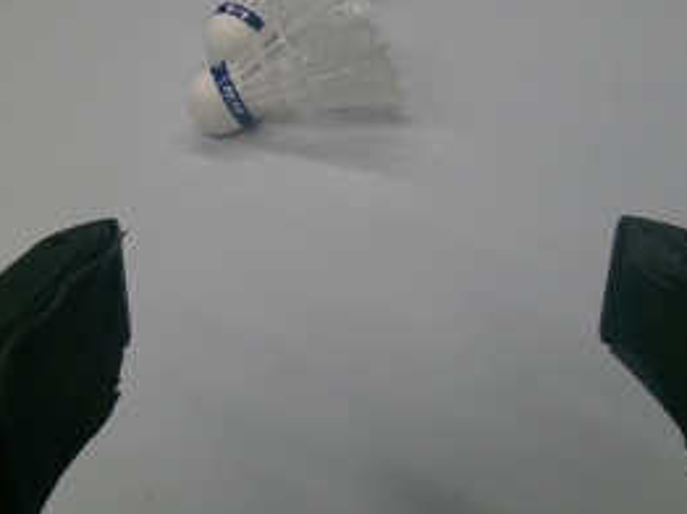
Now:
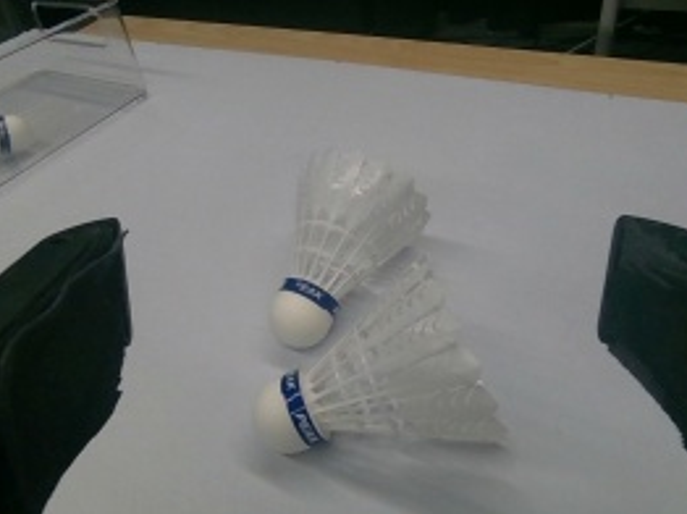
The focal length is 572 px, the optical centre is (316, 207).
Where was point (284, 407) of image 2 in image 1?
[215, 89]
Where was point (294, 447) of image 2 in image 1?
[226, 127]
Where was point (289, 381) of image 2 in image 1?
[218, 68]
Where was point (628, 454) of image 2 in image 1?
[512, 114]
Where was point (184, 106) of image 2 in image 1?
out of view
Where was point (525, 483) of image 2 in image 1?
[424, 138]
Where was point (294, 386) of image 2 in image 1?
[223, 71]
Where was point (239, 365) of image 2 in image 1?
[179, 89]
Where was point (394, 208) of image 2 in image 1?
out of view
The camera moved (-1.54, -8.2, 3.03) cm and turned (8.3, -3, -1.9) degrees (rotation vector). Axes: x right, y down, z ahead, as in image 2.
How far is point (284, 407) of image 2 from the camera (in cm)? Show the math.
Match in image 1: (215, 89)
Lens distortion: small
Corrected for the turn = (215, 89) rotated by (-8.3, 3, 1.9) degrees = (250, 171)
Parallax in y = 171 - 407 = -236 px
Pixels from centre = 171 - 207 = -36 px
Depth = (focal length * move down - pixels from centre * move ahead) / parallax = (572 * (-8.2) - (-36) * 3.03) / (-236) = (-4690.4 - (-109.08)) / (-236) = -4581.32 / (-236) = 19.4 cm
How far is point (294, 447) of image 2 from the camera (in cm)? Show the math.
Match in image 1: (226, 127)
Lens distortion: small
Corrected for the turn = (226, 127) rotated by (-8.3, 3, 1.9) degrees = (259, 208)
Parallax in y = 208 - 447 = -239 px
Pixels from centre = 208 - 207 = 1 px
Depth = (focal length * move down - pixels from centre * move ahead) / parallax = (572 * (-8.2) - 1 * 3.03) / (-239) = (-4690.4 - 3.03) / (-239) = -4693.43 / (-239) = 19.6 cm
